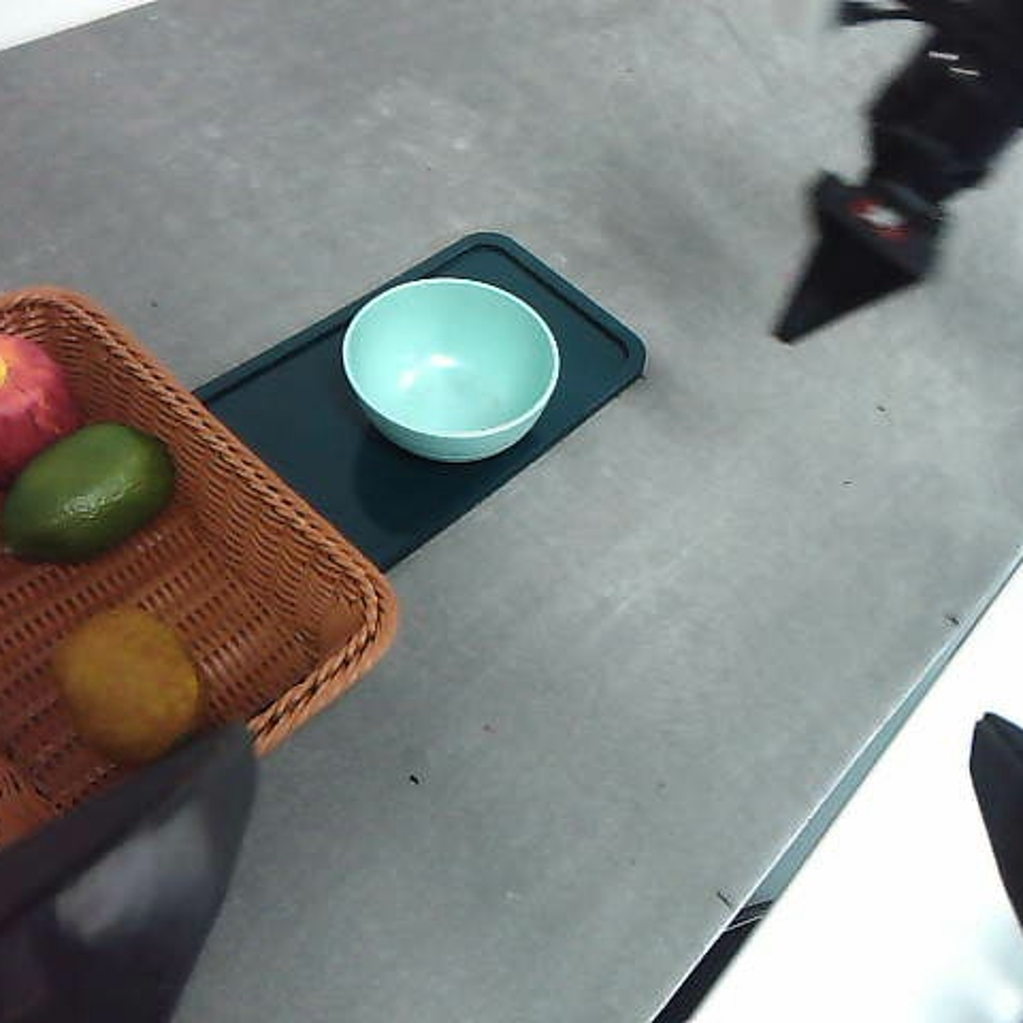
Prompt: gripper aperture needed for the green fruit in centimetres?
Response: 5.3 centimetres.

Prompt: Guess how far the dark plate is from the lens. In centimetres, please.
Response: 63.9 centimetres.

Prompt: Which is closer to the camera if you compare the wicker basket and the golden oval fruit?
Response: The golden oval fruit.

